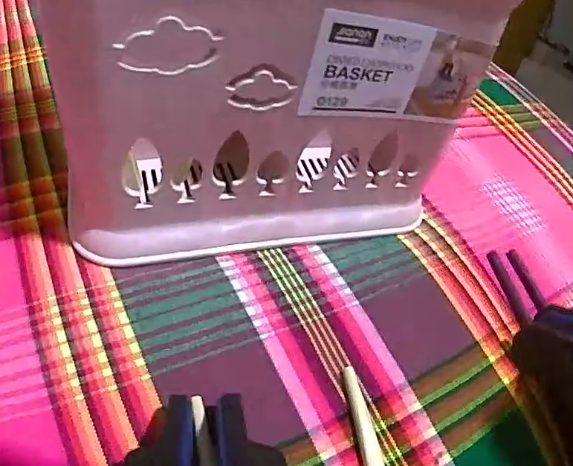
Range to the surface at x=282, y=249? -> It's about 16.8 cm away.
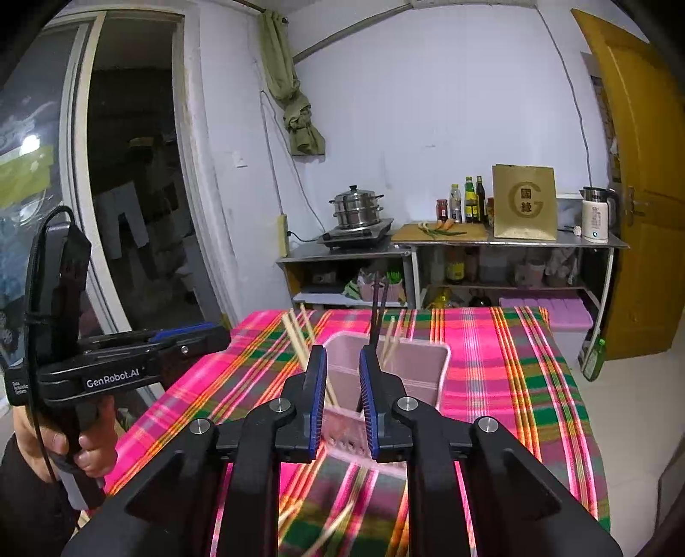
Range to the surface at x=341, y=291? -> It's about 147.3 cm away.
